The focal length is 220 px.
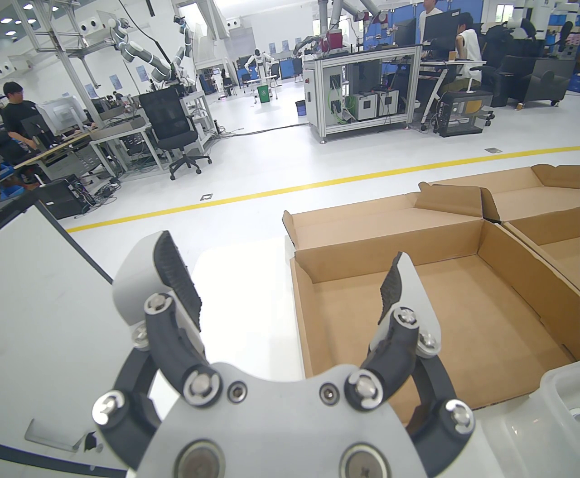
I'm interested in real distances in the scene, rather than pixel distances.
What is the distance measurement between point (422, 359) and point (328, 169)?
240.3cm

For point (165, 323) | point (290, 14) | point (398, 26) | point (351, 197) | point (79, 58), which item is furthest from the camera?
point (290, 14)

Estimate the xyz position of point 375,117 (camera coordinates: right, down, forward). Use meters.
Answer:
(1.252, -1.657, 2.829)

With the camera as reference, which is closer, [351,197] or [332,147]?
[351,197]

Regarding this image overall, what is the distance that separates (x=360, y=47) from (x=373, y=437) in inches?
154.64

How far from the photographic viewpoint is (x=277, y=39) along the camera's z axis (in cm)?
504.0

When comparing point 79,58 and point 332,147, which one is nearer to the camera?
point 332,147

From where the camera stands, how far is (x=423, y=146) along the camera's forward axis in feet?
7.692

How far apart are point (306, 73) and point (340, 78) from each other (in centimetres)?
50.9

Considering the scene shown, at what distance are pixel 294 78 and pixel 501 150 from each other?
5.422 meters

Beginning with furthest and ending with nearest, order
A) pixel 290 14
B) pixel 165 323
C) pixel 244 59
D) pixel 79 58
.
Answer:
pixel 244 59 > pixel 290 14 > pixel 79 58 > pixel 165 323

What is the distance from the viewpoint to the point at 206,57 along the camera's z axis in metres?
5.046

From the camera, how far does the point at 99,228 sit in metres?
2.176

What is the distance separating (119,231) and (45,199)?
54.09 inches

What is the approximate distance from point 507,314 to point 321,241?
273 mm

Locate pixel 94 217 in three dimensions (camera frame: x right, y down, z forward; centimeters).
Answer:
(-215.9, -27.8, 241.2)

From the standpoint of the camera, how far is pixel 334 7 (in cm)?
239.1

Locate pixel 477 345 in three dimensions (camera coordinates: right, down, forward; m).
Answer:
(0.242, 0.127, 0.251)

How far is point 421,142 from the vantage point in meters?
2.438

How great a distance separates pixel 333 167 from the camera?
2.321m

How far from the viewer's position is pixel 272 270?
0.429 metres

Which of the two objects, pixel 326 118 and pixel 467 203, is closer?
pixel 467 203

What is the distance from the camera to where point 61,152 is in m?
2.690
